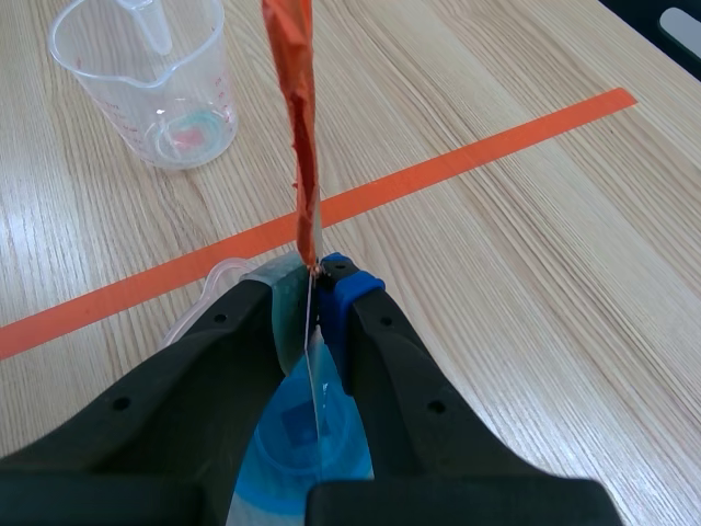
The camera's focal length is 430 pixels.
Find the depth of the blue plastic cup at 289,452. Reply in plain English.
The blue plastic cup at 289,452 lies at roughly 20.1 cm from the camera.
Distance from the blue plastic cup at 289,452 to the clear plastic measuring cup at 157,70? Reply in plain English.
The clear plastic measuring cup at 157,70 and the blue plastic cup at 289,452 sit about 25.9 cm from each other.
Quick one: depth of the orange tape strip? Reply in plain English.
From where the picture was taken, the orange tape strip is about 24.0 cm away.
